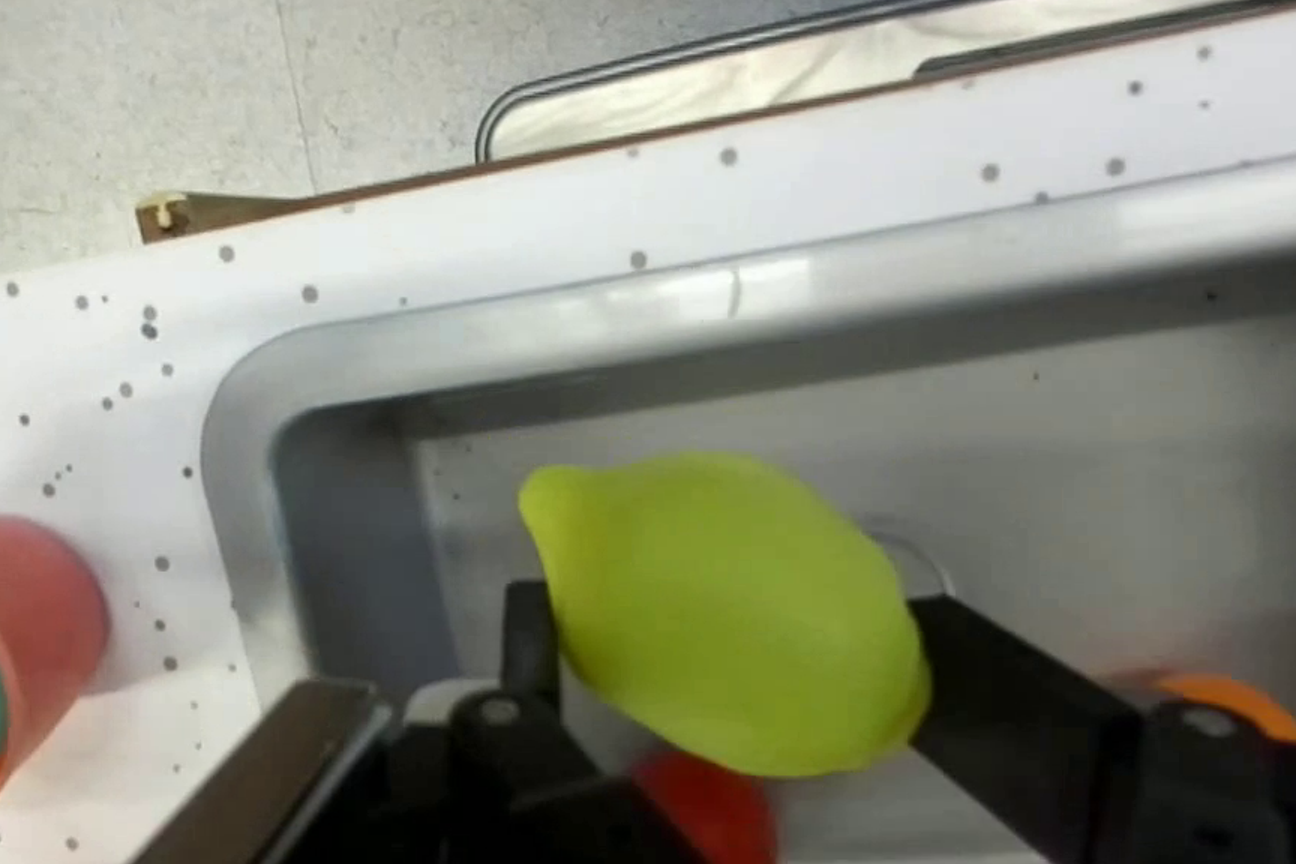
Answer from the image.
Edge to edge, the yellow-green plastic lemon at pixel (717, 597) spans 0.047 m.
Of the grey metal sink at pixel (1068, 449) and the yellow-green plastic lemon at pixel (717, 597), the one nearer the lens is the yellow-green plastic lemon.
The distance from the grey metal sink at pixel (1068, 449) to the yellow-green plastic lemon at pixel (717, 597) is 0.143 m.
